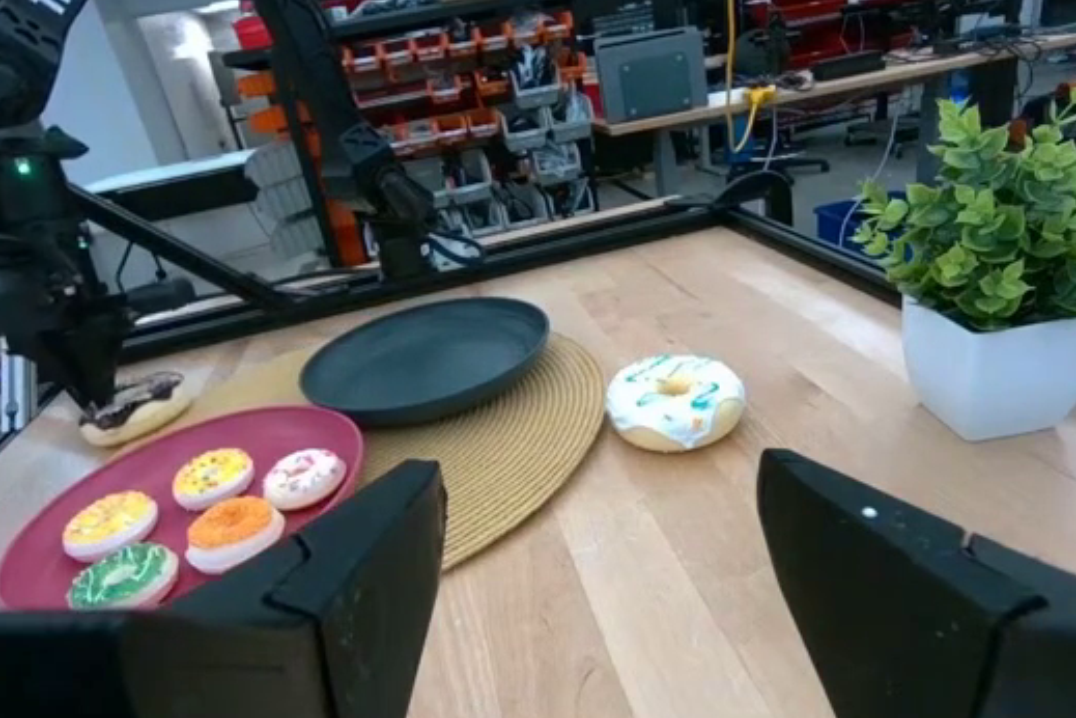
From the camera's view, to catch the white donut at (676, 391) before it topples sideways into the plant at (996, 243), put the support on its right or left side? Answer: right
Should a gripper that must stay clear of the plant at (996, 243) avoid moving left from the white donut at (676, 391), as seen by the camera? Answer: no
